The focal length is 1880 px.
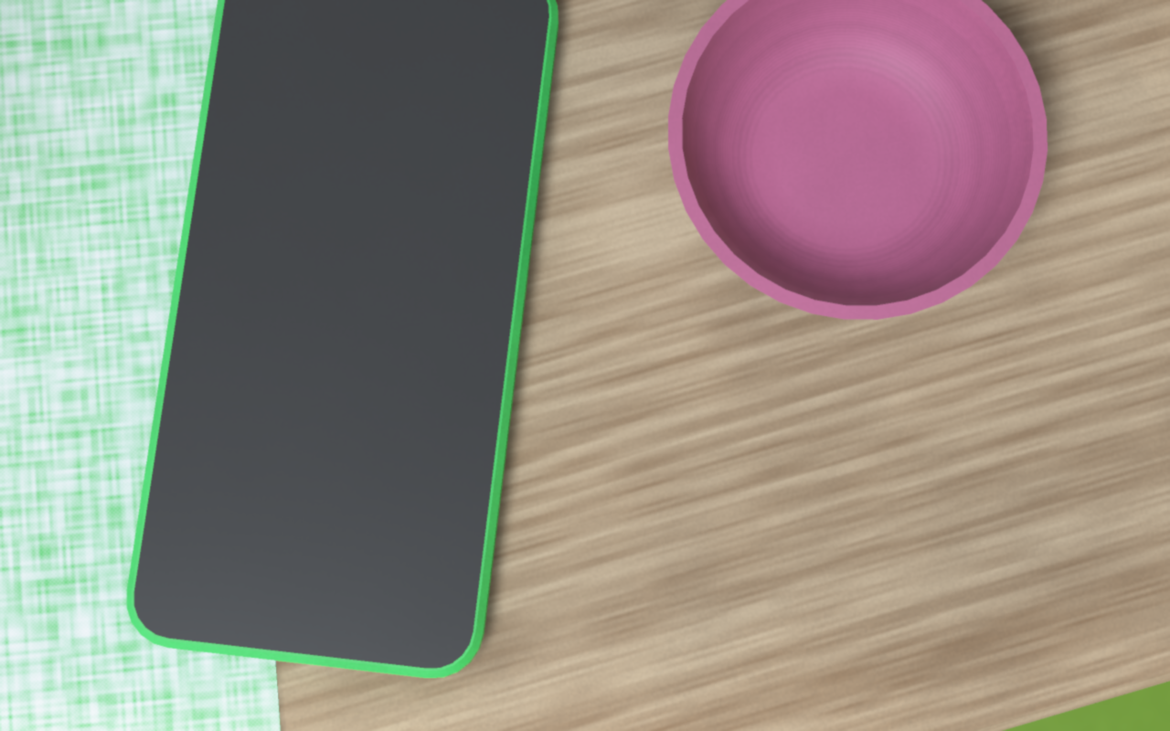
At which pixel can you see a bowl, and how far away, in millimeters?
(857,149), 418 millimeters

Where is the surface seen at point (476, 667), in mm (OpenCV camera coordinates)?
(-23, 65, 403)

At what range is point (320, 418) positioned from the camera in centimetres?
40.3

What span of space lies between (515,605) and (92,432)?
0.100 metres

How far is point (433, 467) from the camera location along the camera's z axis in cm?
40.2

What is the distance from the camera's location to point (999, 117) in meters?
0.409

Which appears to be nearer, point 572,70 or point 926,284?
point 926,284

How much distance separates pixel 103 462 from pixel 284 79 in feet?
0.306

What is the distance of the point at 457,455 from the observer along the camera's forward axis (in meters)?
0.402

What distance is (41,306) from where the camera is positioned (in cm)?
41.5

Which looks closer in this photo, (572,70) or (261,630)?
(261,630)

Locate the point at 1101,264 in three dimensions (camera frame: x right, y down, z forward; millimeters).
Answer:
(115, -23, 418)

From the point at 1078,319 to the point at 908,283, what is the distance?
43mm

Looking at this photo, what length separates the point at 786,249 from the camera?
0.413 metres

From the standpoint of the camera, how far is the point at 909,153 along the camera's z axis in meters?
0.418

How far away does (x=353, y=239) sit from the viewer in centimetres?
41.0
